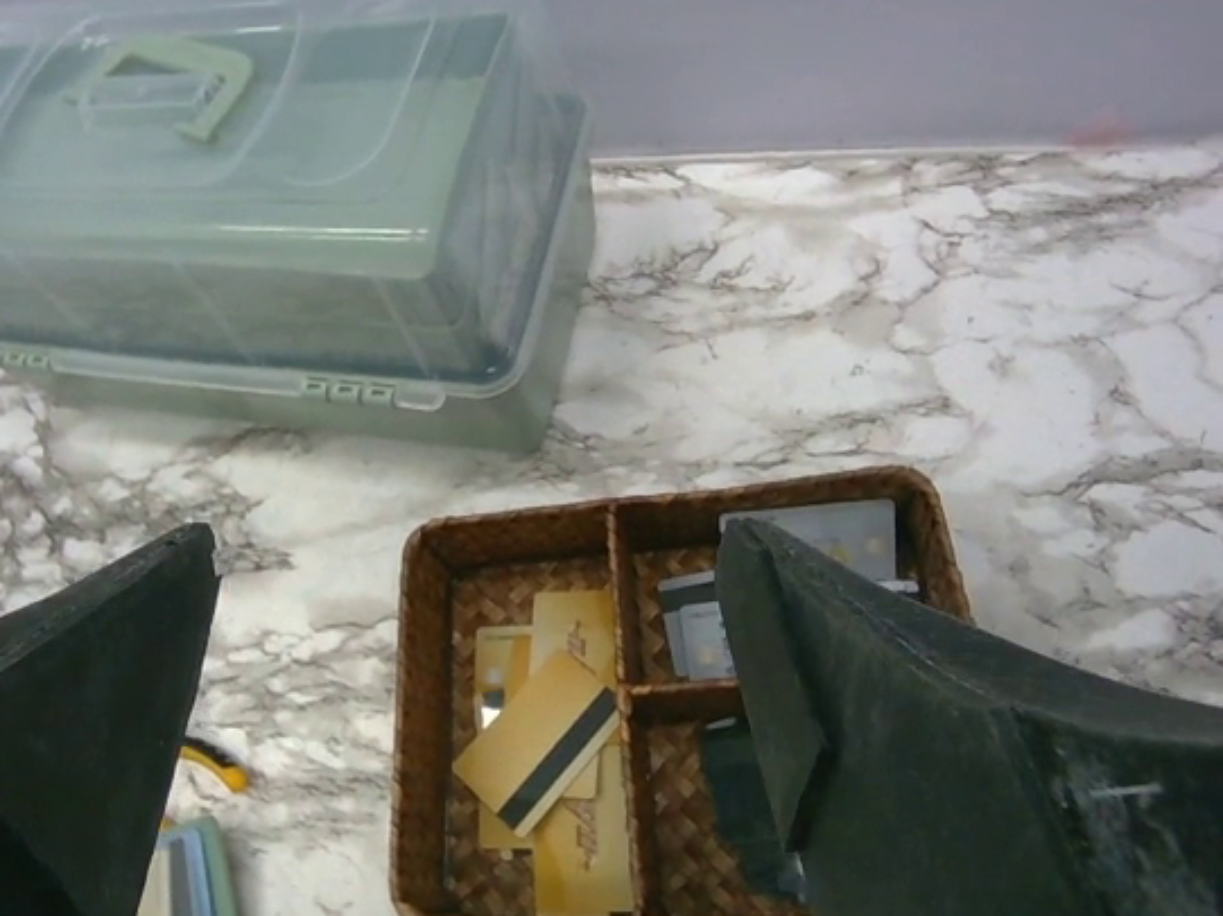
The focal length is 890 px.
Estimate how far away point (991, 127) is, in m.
0.569
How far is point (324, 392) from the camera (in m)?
0.480
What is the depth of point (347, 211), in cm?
40.1
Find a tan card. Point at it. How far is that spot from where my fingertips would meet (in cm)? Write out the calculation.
Where the fingertips would meet: at (472, 543), depth ~ 14.9 cm
Tan card: at (523, 761), depth ~ 45.8 cm
Forward = object depth - fingertip depth = 45.8 - 14.9 = 30.9 cm
Right of the fingertips ~ 1.4 cm
Down from the fingertips ~ 15.3 cm
Straight-line distance = sqrt(forward**2 + right**2 + down**2) = sqrt(30.9**2 + 1.4**2 + 15.3**2) = 34.5 cm
